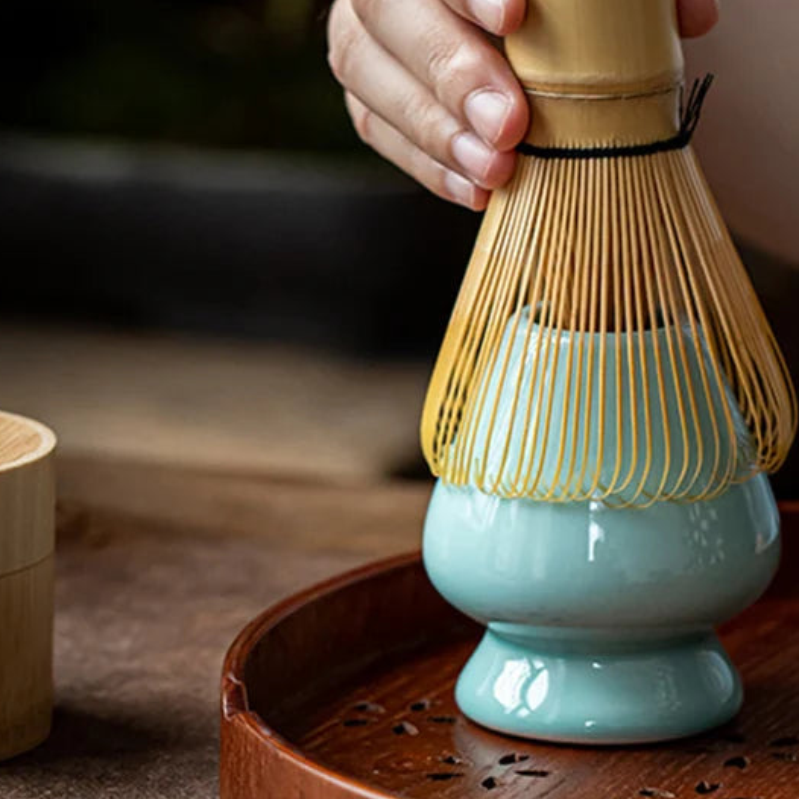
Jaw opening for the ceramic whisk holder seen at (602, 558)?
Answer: 2.4 in
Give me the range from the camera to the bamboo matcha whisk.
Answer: 23.2 in
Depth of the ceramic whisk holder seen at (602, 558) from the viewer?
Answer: 23.2 in
